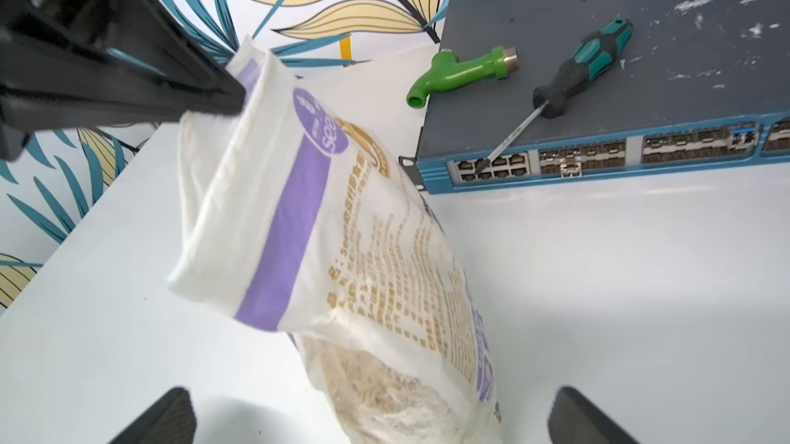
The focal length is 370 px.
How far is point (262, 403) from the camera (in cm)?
29.4
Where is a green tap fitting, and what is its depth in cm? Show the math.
Location: (461, 75)
Endpoints: (412, 85), (515, 50)
Size in pixels = √((515 − 412)² + (85 − 50)²) = 109 px
True size ≈ 9.8 cm
Depth = focal length × true size / size in pixels = 370 × 9.8 / 109 = 33.3 cm
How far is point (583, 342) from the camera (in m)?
0.23
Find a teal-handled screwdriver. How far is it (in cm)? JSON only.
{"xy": [582, 64], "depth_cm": 28.2}
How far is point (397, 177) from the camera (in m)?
0.18
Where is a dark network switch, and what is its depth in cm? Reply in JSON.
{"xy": [706, 41], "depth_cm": 27.9}
